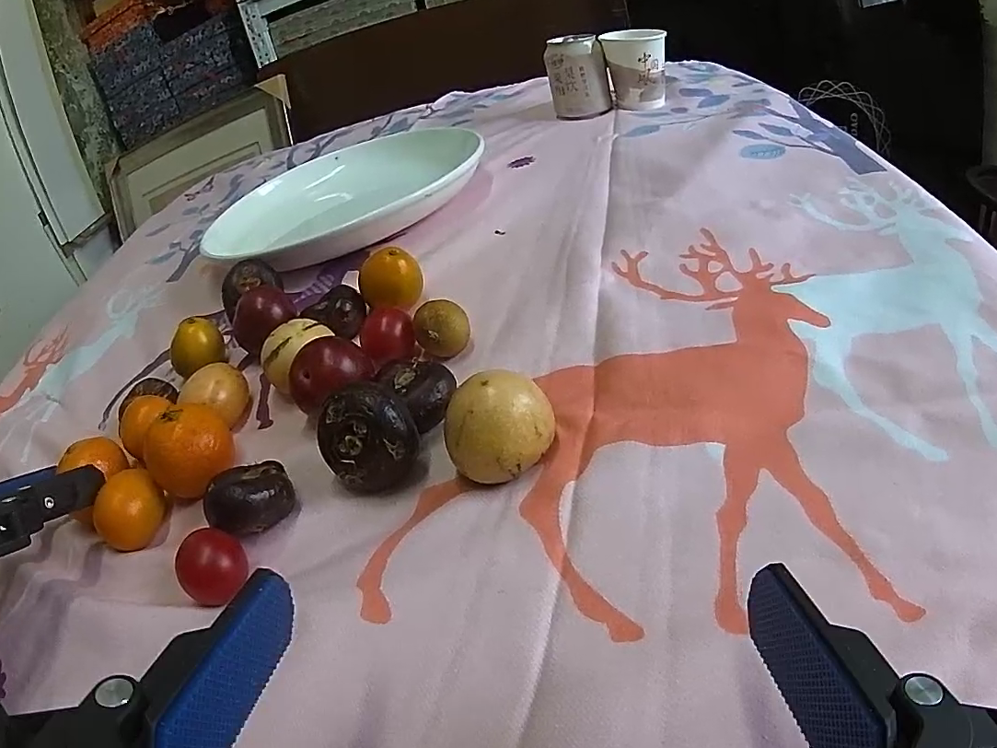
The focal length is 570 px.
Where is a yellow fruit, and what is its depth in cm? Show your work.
Location: (500, 427)
Endpoints: (451, 459), (543, 390)
Size in pixels = sqrt((543 - 451)^2 + (459 - 390)^2) = 115 px
Real size: about 4.1 cm
Distance = focal length * real size / size in pixels = 570 * 4.1 / 115 = 20.3 cm
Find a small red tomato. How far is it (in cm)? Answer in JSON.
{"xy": [210, 566], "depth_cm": 17.7}
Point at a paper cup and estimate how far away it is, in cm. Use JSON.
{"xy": [636, 68], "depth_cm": 50.2}
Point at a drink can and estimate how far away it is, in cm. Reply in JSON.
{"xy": [578, 75], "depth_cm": 52.1}
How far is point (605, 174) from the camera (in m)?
0.411
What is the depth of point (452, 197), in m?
0.437
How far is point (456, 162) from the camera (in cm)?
46.5
